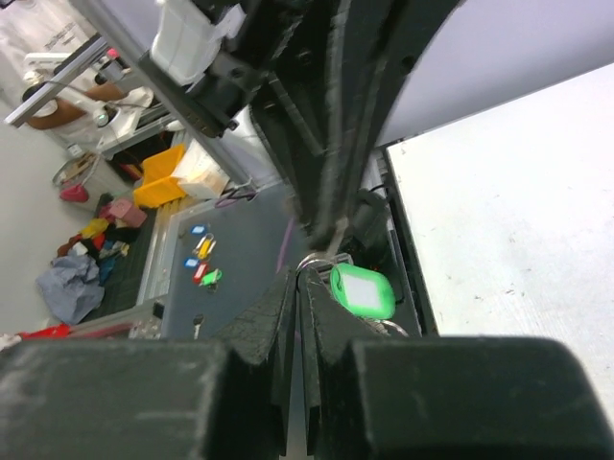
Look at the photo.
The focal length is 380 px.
Q: which is deeper the point at 220,203 or the point at 406,253
Reply in plain English.
A: Given the point at 220,203 and the point at 406,253, the farther one from the lens is the point at 220,203.
Q: Depth of the point at 477,57 from the viewer (cm)? Reply in plain English.
A: Seen from the camera, the point at 477,57 lies at a depth of 67.4 cm.
Q: Estimate how far the point at 177,93 lies from the point at 600,196 in the physical scene. Answer in cm. Reply in plain English.
A: Straight-line distance, the point at 600,196 to the point at 177,93: 61.2 cm.
Q: Of the point at 510,241 and the point at 336,170, which has the smaller depth? Reply in plain English.
A: Of the point at 510,241 and the point at 336,170, the shallower in depth is the point at 336,170.
Q: Estimate depth: the point at 600,196. Answer in cm. Reply in plain English.
A: The photo places the point at 600,196 at a depth of 53.4 cm.
